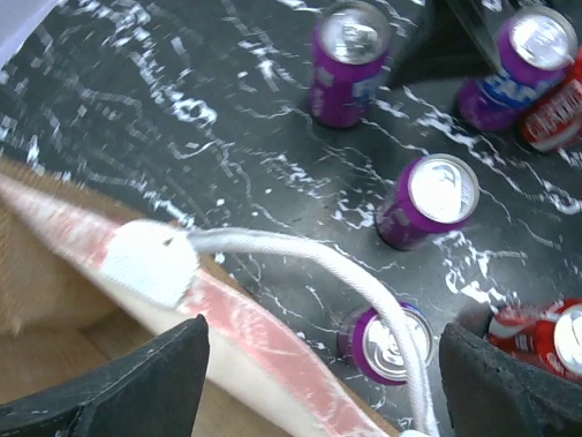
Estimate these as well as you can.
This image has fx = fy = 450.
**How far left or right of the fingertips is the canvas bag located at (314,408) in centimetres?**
0.4 cm to the left

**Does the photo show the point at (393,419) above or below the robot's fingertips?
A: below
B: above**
A

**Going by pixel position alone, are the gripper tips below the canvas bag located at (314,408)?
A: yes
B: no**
B

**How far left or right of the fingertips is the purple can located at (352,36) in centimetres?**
1.9 cm to the right

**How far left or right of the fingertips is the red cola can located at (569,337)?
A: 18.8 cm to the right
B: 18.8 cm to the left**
A

